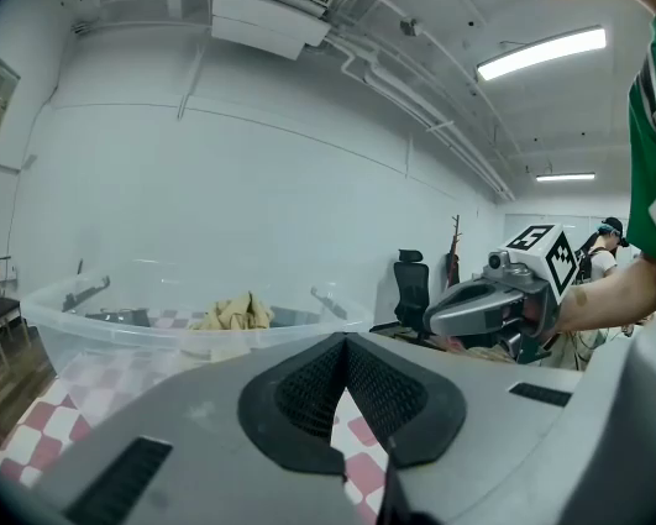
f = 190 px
- Can you tell how far pixel [452, 129] is from the camera?
- The camera is 1.71 m from pixel [452, 129].
- Could you check which is nearer to the camera, pixel [387, 208] or pixel [500, 271]?
- Pixel [500, 271] is closer to the camera.
- From this vantage point, how far off is pixel [431, 294]?
- 2.88 m.
- From this vantage point, how far off is pixel [428, 215]?
- The depth is 2.52 m.
- What is the distance between pixel [387, 208] and pixel [203, 257], measured point to point?
- That's roughly 2.04 m.
- What's the camera's distance to pixel [203, 257]?
- Its depth is about 1.45 m.
- What is the depth value of pixel [360, 241]?
- Roughly 2.07 m from the viewpoint.
- How distant is pixel [500, 271] from pixel [428, 215]?
- About 2.77 m, straight-line.
